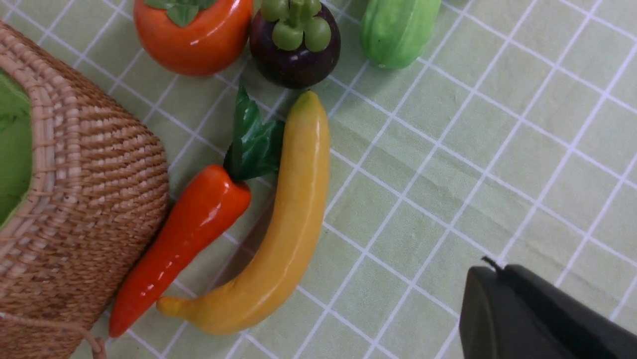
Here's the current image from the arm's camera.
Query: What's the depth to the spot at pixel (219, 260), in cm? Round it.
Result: Somewhere near 33 cm.
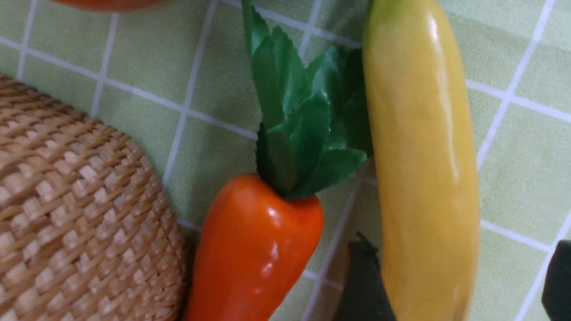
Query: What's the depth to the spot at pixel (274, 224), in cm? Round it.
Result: Somewhere near 14 cm.
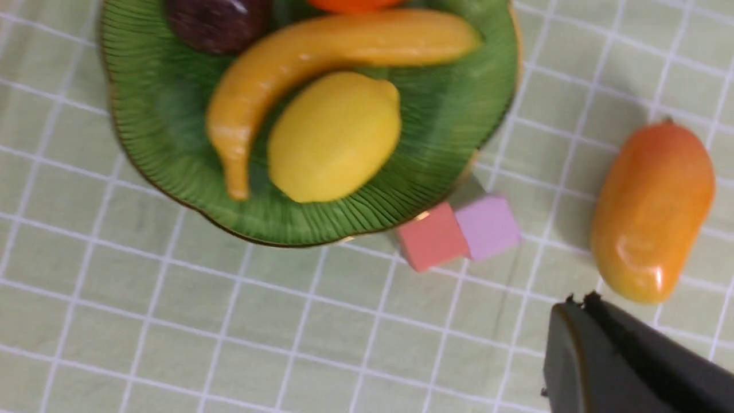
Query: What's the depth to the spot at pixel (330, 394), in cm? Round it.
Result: Somewhere near 35 cm.
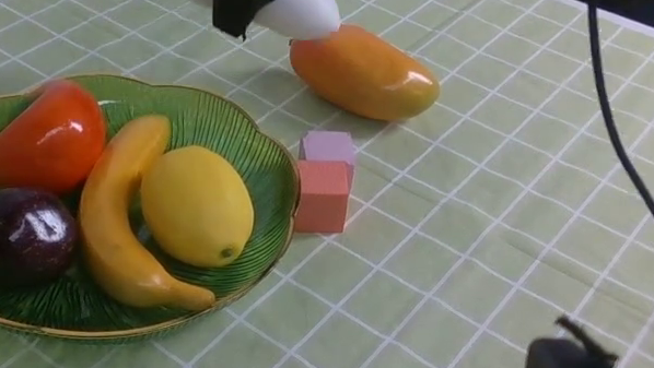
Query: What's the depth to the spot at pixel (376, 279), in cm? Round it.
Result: Somewhere near 65 cm.
